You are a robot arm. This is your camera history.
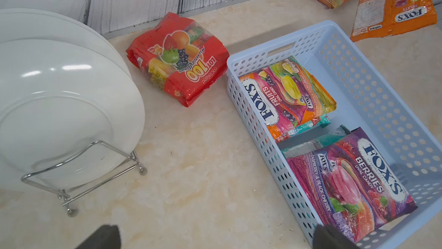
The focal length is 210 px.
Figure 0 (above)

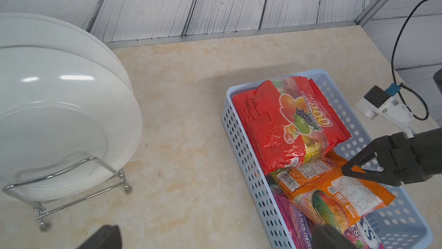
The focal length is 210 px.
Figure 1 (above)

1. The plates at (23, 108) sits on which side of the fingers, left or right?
left
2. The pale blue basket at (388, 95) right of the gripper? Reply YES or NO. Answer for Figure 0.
YES
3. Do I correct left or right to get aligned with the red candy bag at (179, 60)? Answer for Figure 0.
left
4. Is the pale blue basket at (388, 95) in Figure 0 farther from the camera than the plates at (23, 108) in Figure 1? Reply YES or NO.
YES
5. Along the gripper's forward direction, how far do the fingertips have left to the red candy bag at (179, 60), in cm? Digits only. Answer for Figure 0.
32.4
